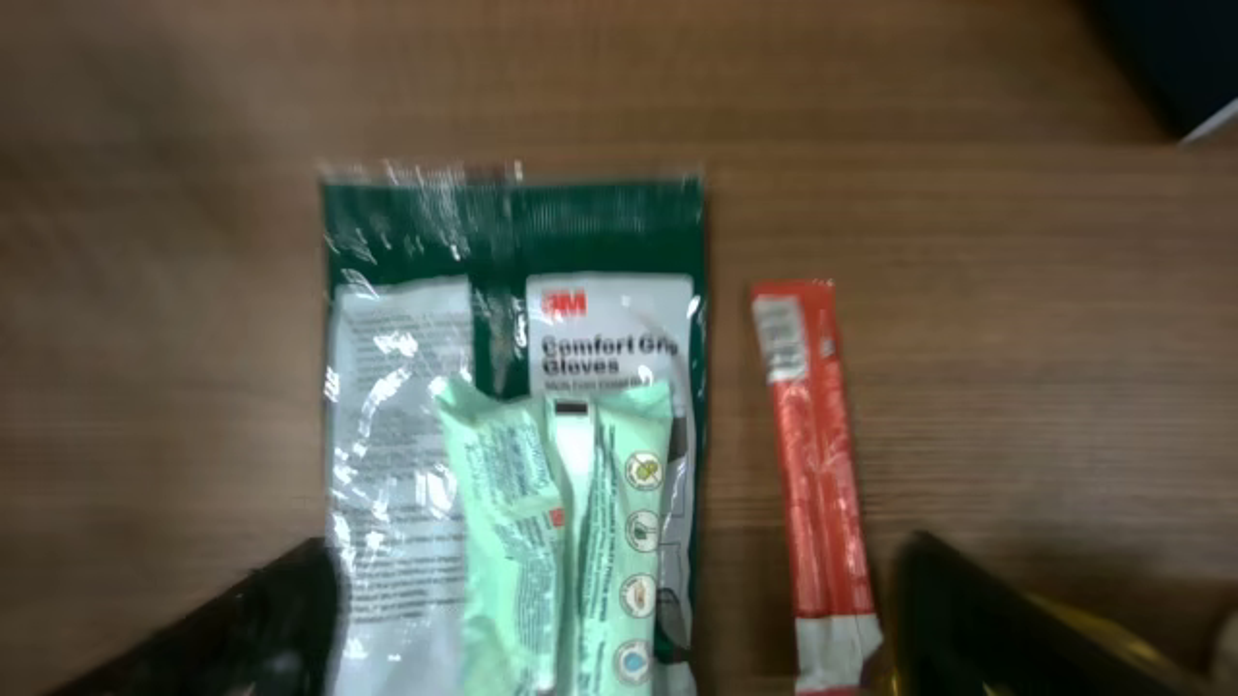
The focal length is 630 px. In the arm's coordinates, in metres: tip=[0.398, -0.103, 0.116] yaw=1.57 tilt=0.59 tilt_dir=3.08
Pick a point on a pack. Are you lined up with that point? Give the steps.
Pack: pixel (517, 283)
Spot straight below the gripper: (605, 505)
Offset right in the image ≈ -0.031 m
Offset up in the image ≈ 0.074 m
Image right, in the arm's axes = (cos(yaw), sin(yaw)) = (cos(1.57), sin(1.57)) = (0.001, 1.000)
Image up, in the arm's axes = (-sin(yaw), cos(yaw)) = (-1.000, 0.001)
Move = offset right × image right + offset up × image up = -0.031 × (0.001, 1.000) + 0.074 × (-1.000, 0.001) = (-0.074, -0.031) m
Goal = tip + move = (0.398, -0.103) + (-0.074, -0.031) = (0.324, -0.134) m
Distance to move = √((-0.074)² + (-0.031)²) = 0.080 m
Lined up (within 0.02 m)? 0.080 ≥ 0.02, so no
